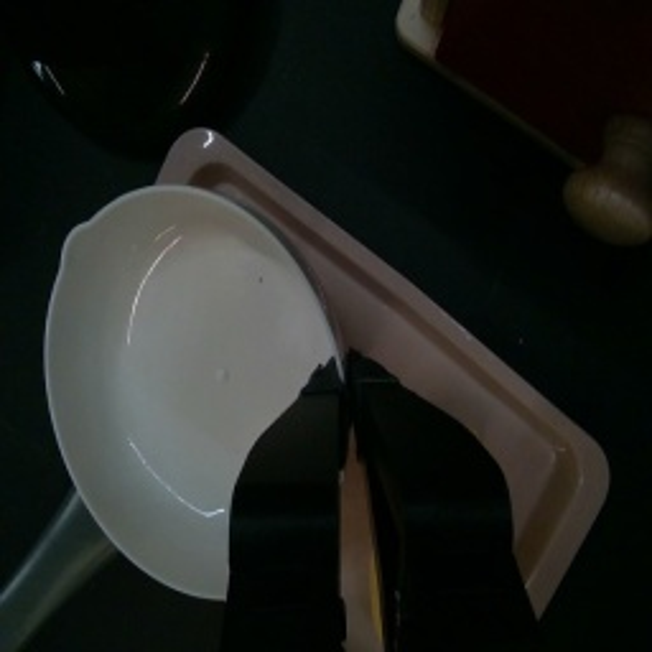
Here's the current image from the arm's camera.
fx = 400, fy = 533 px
Q: How far back from the lens is pixel [513, 449]? Give it in cm.
A: approx. 15.6 cm
Q: how far away is pixel [169, 480] from pixel [378, 184]
Give it in cm.
A: approx. 12.0 cm
Q: Nearer to camera: pixel [42, 263], or pixel [378, 184]?
A: pixel [378, 184]
Q: how far between the flat pinkish-tan board near [485, 385] and pixel [187, 464]
Give it in cm.
A: approx. 11.9 cm
Q: what is distance of the flat pinkish-tan board near [485, 385] to the camera
Give it in cm.
A: approx. 15.4 cm
Q: Which lies at the greater depth: pixel [263, 538] or pixel [169, 480]?
A: pixel [169, 480]
Q: Which of pixel [380, 546] and pixel [187, 464] is the camera farther from?
A: pixel [187, 464]
